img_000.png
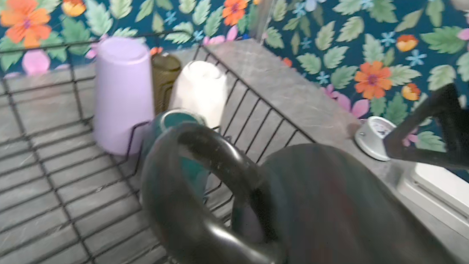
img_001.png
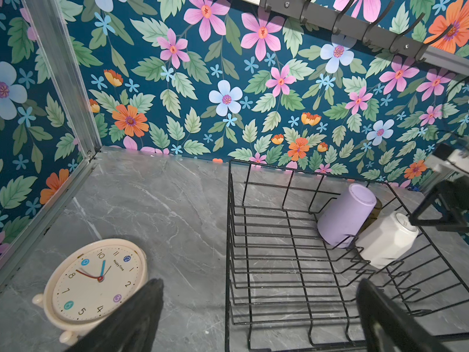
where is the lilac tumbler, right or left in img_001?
Right.
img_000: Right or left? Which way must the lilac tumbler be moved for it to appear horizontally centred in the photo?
Right.
